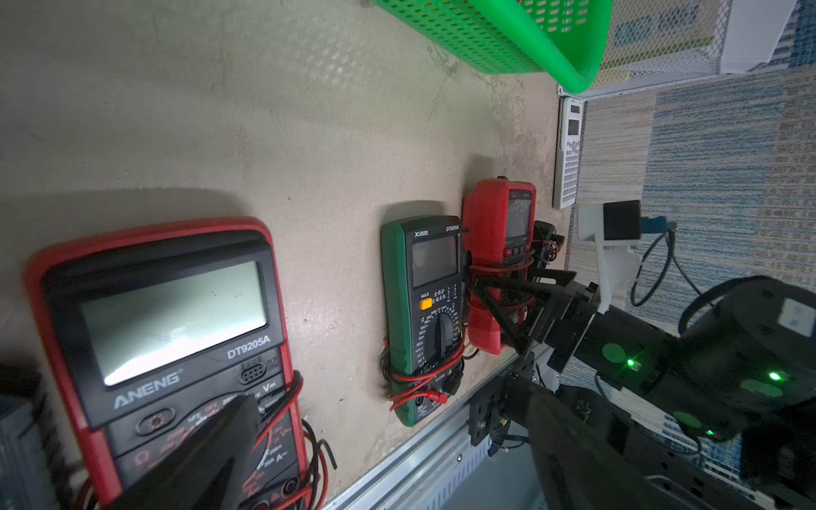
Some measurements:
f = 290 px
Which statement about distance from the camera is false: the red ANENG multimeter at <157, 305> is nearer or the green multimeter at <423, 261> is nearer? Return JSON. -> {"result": "the green multimeter is nearer"}
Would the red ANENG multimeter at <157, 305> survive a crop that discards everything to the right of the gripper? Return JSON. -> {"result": "yes"}
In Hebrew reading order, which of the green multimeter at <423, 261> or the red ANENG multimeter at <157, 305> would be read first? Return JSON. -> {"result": "the green multimeter"}
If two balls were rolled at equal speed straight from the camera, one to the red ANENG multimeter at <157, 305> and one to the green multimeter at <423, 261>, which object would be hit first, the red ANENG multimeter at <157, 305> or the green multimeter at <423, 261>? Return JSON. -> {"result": "the red ANENG multimeter"}
